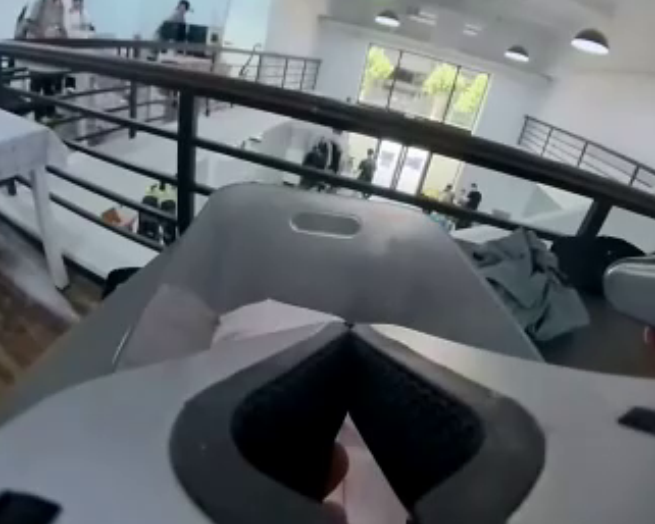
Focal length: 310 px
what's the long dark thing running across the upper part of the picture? It's a black metal railing.
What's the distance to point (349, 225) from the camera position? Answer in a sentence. Its depth is about 373 millimetres.
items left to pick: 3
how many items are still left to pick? 3 items
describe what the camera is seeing A gripper is in front of a grey piece with a handle slot, with crumpled grey cloth to the right and a railing overlooking a bright indoor space with people in it.
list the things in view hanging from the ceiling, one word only Lamps
